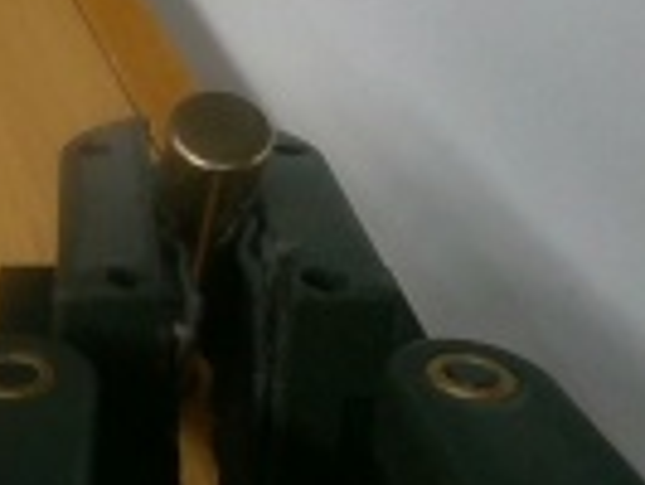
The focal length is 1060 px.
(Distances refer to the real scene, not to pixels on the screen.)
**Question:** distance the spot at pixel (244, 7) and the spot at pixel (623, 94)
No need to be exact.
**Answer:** 53 mm

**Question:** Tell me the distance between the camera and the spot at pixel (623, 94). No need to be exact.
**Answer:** 141 mm

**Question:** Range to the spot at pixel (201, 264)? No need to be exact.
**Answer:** 85 mm

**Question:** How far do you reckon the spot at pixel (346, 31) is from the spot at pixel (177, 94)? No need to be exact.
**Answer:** 38 mm

